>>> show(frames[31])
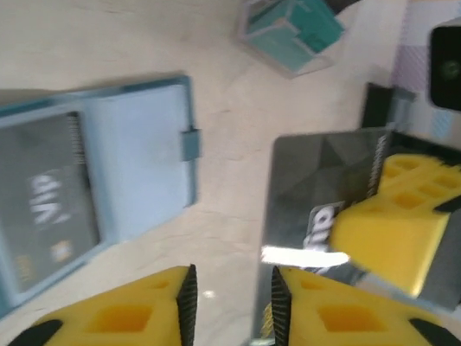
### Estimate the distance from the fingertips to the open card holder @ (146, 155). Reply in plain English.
The gap between the jaw tips and the open card holder @ (146, 155) is about 0.145 metres.

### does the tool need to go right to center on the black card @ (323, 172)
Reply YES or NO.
YES

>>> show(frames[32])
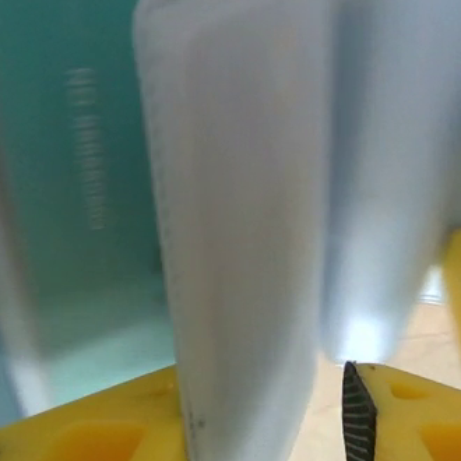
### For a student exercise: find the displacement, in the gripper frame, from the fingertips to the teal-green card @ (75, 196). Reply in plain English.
In the end effector's own frame, reaching the teal-green card @ (75, 196) takes a move of 0.033 metres to the left, 0.032 metres up and 0.010 metres forward.

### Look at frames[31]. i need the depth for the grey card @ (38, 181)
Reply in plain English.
The distance between the camera and the grey card @ (38, 181) comes out to 0.170 metres.

